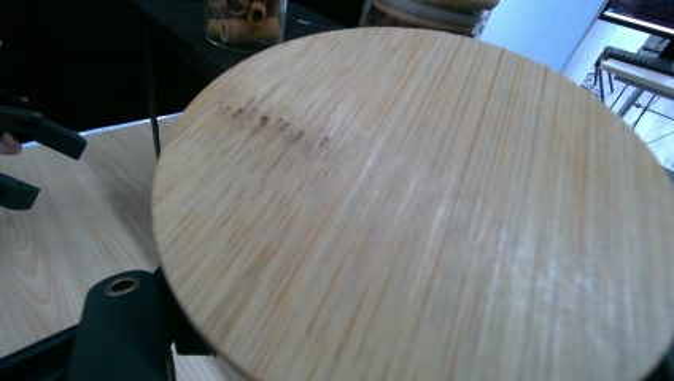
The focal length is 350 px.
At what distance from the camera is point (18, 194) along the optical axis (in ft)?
0.824

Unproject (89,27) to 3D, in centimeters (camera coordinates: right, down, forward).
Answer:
(-71.2, -47.0, 99.0)

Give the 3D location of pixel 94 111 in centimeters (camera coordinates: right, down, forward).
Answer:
(-79.1, -25.7, 112.1)

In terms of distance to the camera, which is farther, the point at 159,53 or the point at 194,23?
the point at 159,53

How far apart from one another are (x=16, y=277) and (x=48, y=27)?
95.2 centimetres

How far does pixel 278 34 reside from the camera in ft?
0.888

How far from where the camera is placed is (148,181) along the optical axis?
421 mm

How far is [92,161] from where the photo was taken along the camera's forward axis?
430mm

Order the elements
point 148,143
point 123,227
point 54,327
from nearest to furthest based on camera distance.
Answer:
point 54,327
point 123,227
point 148,143

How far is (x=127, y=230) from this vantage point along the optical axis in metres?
0.359

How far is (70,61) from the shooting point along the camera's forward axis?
3.281 feet

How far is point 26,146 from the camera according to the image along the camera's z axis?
0.431 meters

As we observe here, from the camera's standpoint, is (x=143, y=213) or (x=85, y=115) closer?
(x=143, y=213)

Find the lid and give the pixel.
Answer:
(412,207)

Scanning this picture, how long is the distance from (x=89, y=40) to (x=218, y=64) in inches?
41.86

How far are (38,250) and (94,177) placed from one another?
10.9 cm

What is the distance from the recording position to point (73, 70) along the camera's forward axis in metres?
1.018

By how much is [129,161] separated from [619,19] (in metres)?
1.909
